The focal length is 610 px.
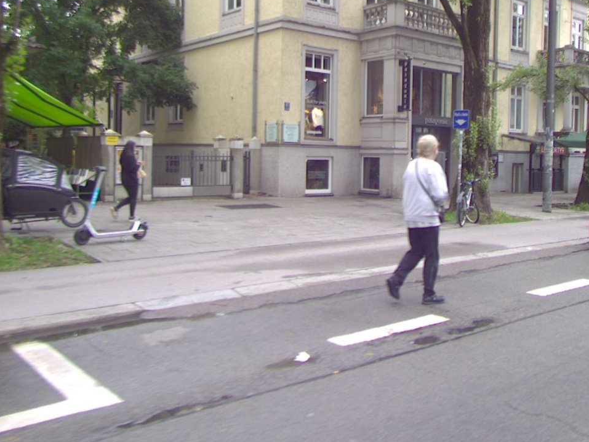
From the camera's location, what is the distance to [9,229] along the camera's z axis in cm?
1075

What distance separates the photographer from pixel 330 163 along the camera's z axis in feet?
68.3

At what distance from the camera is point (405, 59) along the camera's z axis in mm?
19942

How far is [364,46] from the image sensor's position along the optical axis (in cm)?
2102

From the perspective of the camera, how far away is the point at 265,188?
65.8 feet

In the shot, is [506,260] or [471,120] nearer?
[506,260]

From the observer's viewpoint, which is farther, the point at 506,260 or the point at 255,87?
the point at 255,87

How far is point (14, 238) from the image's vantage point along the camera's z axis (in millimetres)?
8902

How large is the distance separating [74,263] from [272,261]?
267 centimetres

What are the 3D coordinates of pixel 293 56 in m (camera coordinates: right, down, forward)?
(-0.04, -5.13, 19.43)

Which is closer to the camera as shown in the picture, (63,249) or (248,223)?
(63,249)

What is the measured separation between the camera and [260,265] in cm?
846

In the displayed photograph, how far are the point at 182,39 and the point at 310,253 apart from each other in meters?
17.4

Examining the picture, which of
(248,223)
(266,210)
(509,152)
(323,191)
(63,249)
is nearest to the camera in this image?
(63,249)

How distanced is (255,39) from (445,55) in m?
6.82

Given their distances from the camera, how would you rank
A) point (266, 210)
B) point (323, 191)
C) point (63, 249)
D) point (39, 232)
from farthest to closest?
point (323, 191)
point (266, 210)
point (39, 232)
point (63, 249)

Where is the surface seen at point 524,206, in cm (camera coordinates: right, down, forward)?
(702, -42, 1841)

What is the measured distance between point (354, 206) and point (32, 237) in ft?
29.4

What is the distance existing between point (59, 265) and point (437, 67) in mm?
16613

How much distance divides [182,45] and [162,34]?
2.84 feet

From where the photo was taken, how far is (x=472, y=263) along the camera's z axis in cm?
897

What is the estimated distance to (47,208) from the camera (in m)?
10.7

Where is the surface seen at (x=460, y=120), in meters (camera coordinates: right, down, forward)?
(3.79, -2.20, 13.71)
